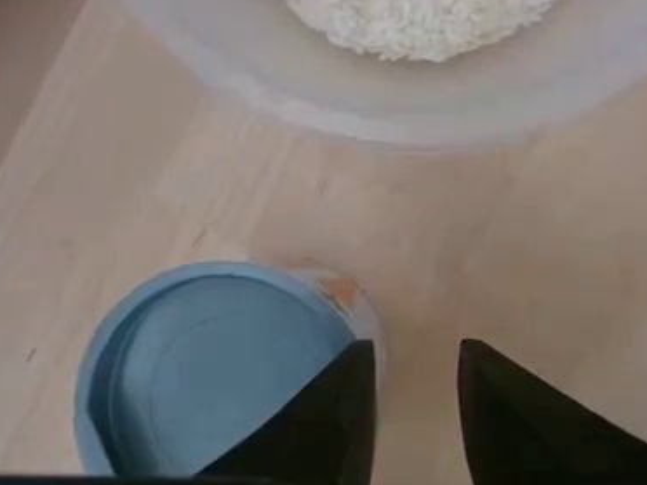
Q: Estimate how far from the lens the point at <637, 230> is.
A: 16cm
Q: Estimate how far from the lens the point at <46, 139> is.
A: 18cm
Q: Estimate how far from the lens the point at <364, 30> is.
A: 16cm
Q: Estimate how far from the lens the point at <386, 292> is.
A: 17cm
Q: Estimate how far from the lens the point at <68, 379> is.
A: 18cm
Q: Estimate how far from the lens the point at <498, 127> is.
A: 16cm
